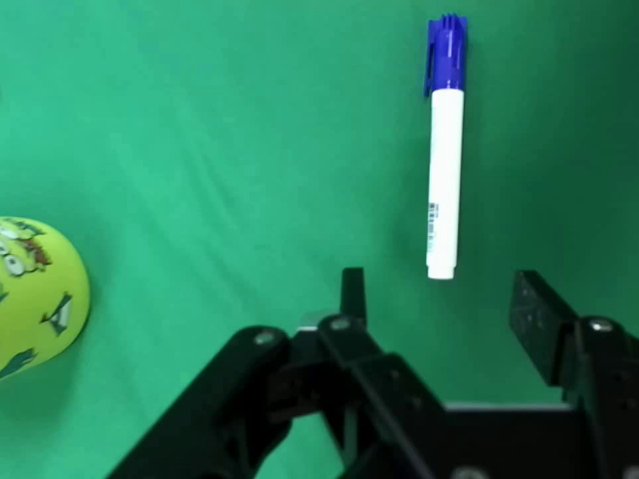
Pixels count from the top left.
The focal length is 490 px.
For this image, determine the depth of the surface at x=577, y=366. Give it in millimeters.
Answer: Approximately 103 mm.
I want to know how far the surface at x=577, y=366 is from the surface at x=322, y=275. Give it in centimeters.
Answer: Just about 16.8 cm.
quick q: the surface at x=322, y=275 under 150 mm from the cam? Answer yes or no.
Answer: No.
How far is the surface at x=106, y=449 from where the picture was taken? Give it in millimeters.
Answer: Looks like 284 mm.
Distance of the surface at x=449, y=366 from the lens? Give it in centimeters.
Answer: About 25.5 cm.
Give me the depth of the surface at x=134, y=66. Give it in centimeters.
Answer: Its depth is about 27.1 cm.
